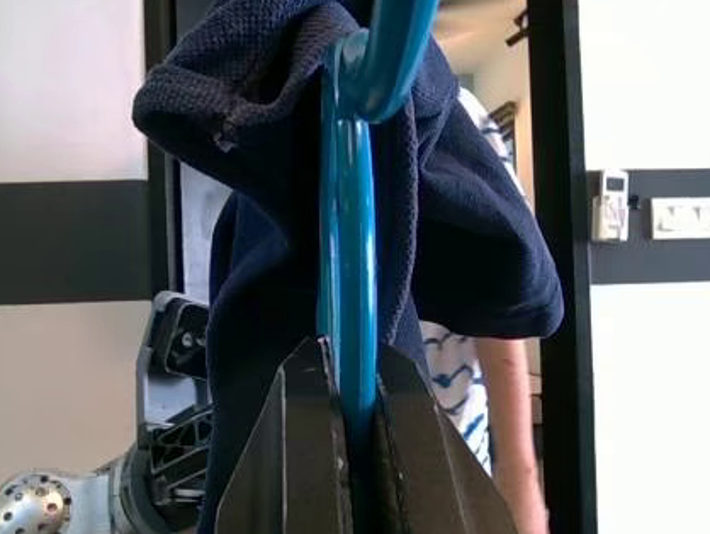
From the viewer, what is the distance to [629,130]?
1.295 metres

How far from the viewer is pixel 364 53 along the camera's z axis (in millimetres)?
78

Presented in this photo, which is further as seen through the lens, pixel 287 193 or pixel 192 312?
pixel 192 312

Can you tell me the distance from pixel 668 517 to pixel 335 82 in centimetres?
141.4

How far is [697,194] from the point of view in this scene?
1.315 metres

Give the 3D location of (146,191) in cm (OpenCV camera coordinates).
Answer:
(-35.8, -13.0, 115.1)

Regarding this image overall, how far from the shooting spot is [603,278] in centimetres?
129.9

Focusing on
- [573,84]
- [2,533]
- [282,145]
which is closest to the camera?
[282,145]

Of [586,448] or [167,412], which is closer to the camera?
[167,412]

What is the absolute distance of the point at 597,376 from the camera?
51.06 inches

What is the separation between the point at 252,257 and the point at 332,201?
0.053 meters

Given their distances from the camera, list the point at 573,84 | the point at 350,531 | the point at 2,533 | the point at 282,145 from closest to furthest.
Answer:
the point at 350,531 < the point at 282,145 < the point at 2,533 < the point at 573,84

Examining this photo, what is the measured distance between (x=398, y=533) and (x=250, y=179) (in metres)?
0.065

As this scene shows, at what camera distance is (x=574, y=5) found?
1274 mm

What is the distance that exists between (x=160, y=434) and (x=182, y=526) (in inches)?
1.89

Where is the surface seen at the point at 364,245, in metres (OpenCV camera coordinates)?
(0.001, -0.003, 0.087)

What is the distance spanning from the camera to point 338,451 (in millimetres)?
73

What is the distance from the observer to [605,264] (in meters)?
1.299

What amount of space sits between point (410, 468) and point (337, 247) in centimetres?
2.9

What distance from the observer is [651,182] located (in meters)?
1.303

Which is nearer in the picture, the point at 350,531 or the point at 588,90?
the point at 350,531

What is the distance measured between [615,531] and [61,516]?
1155 mm

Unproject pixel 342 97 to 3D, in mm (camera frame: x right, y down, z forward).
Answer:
(-2, -21, 86)
